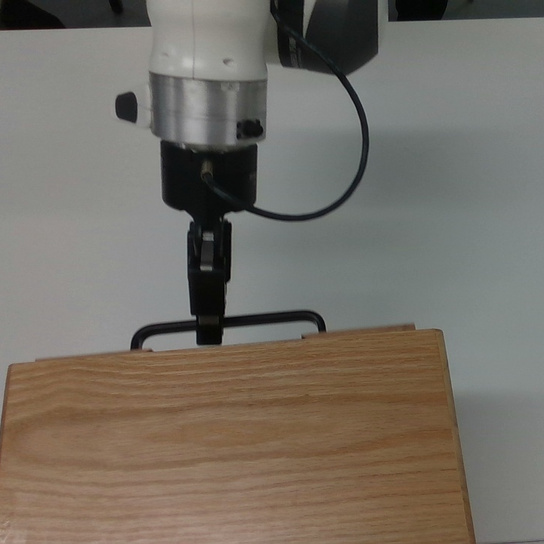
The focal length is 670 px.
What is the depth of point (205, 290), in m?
0.521
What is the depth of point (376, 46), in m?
0.572
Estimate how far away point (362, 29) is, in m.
0.541
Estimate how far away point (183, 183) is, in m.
0.509
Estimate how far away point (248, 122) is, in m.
0.497
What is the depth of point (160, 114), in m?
0.493
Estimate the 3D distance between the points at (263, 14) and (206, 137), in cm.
9.8
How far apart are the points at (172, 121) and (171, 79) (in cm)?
2.9
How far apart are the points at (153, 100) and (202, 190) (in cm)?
7.4
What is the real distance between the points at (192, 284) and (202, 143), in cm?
10.7
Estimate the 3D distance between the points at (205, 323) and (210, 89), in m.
0.196
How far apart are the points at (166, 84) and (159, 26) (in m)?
0.040
